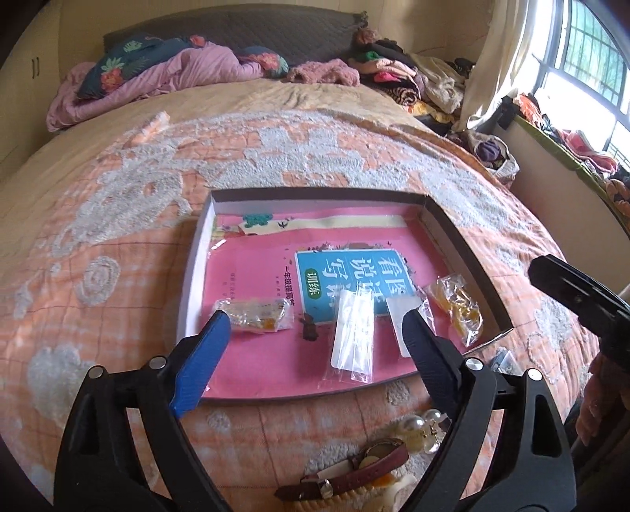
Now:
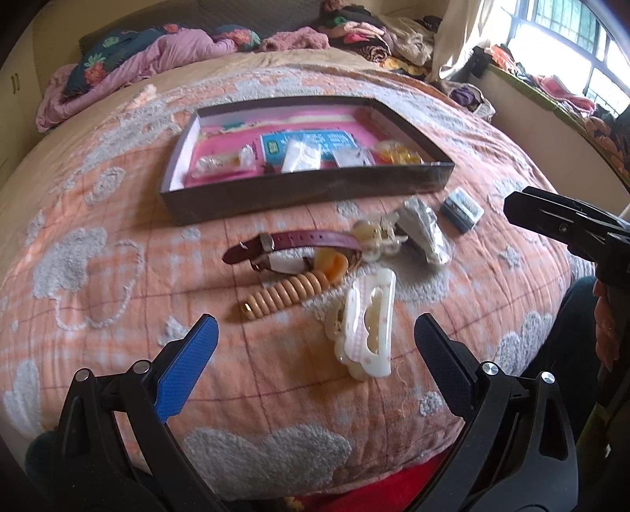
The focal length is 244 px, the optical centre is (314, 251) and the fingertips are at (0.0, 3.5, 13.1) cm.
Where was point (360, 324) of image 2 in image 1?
out of view
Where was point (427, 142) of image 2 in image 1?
[486, 281]
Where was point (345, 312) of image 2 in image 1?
out of view
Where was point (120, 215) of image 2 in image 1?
[119, 351]
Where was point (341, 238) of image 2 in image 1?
[393, 462]
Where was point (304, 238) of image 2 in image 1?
[361, 477]
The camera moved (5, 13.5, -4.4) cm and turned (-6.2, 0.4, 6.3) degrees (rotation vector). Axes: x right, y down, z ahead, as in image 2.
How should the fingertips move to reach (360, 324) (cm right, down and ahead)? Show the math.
Match in image 1: out of view, so can't triangulate
Depth ≈ 14.3 cm
Right of the camera ≈ 2.8 cm
Down from the camera ≈ 4.5 cm
From the fingertips = (right, down, depth) - fingertips = (2.8, 4.5, 14.3) - (0.0, 3.5, 13.1) = (2.8, 1.0, 1.2) cm
Between the fingers? maybe
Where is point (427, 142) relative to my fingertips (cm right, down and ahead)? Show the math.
Match in image 1: (486, 281)
Lens distortion: too large to triangulate
Depth ≈ 26.9 cm
Right of the camera ≈ 14.6 cm
Down from the camera ≈ -14.1 cm
From the fingertips = (right, down, depth) - fingertips = (14.6, -14.1, 26.9) - (0.0, 3.5, 13.1) = (14.6, -17.6, 13.8) cm
Between the fingers? no
